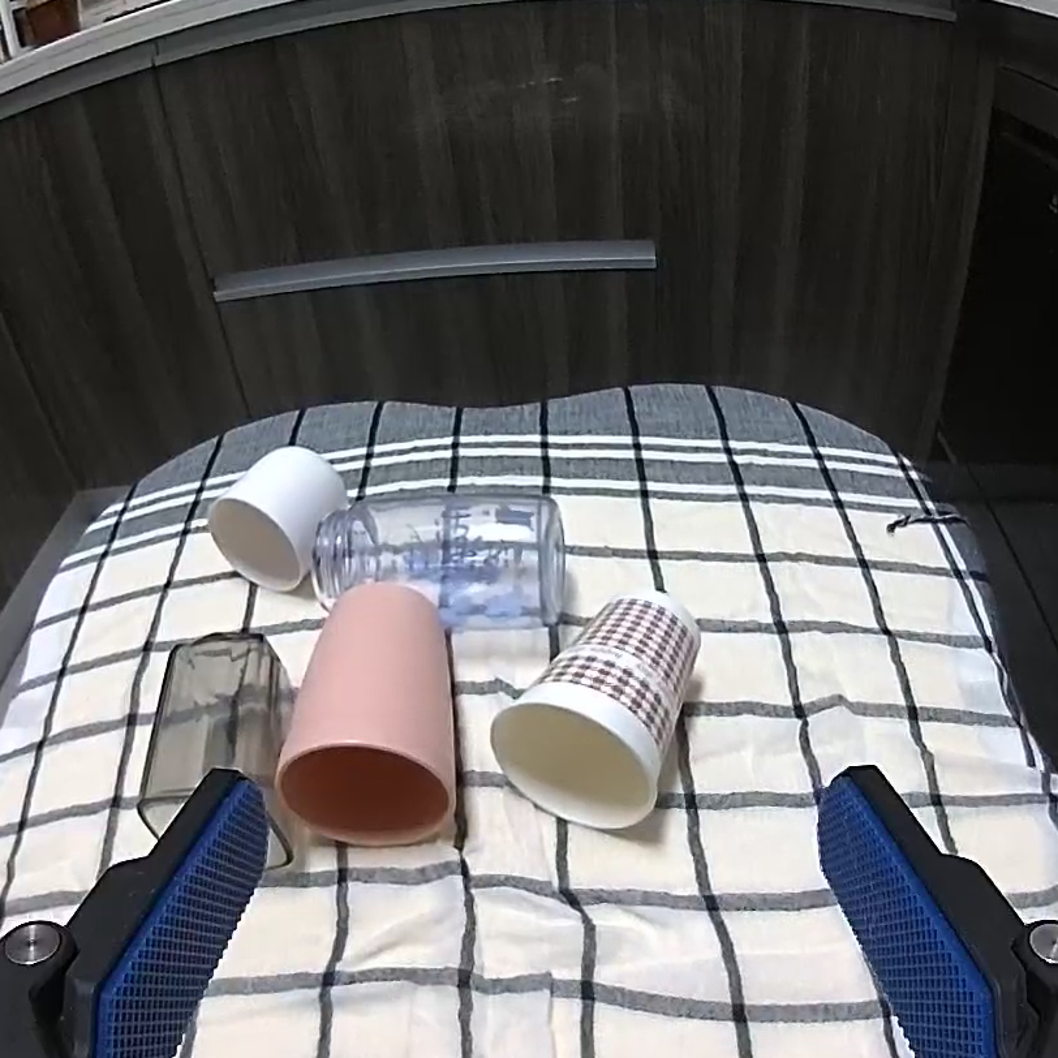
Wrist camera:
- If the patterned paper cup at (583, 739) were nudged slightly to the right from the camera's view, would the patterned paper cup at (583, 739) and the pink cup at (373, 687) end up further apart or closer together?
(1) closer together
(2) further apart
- 2
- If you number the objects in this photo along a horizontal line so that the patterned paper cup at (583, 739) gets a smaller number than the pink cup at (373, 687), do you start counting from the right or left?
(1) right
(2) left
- 1
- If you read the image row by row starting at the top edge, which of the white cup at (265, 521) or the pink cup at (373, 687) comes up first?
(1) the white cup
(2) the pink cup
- 1
